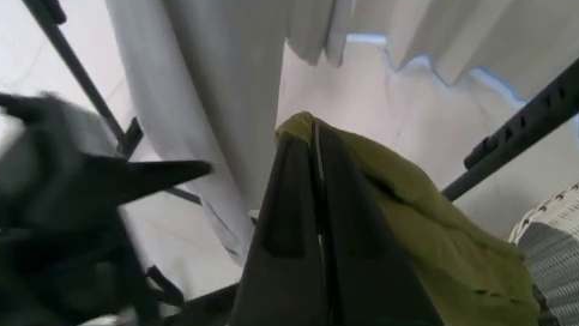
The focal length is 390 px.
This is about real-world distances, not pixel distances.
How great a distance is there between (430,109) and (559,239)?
1.774 feet

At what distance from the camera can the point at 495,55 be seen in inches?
44.93

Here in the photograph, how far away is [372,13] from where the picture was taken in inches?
46.19

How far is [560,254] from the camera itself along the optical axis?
748mm

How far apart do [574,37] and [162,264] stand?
3.813ft

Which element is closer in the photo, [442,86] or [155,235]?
[155,235]

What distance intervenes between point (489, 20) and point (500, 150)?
629mm

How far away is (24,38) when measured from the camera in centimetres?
114.8

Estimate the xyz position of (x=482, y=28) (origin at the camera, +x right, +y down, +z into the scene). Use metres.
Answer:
(0.506, -0.354, 1.012)

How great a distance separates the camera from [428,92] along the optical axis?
1198mm

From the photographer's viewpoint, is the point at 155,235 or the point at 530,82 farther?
the point at 530,82

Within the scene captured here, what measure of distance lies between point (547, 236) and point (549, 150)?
53.5cm

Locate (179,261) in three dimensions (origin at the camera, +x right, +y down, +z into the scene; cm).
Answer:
(-26.3, 23.5, 93.0)

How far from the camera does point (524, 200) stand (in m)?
1.082

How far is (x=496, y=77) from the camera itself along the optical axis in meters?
1.206

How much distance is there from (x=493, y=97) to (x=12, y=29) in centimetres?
151.3

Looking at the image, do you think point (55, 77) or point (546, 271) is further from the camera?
point (55, 77)

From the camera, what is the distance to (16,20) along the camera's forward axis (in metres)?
1.172

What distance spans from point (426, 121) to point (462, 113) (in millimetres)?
122

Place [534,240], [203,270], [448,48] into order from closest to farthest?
[534,240] → [203,270] → [448,48]

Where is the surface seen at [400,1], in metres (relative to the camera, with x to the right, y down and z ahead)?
(0.321, -0.465, 1.105)

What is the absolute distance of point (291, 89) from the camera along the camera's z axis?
3.798 ft

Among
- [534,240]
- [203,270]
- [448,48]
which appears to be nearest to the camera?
[534,240]
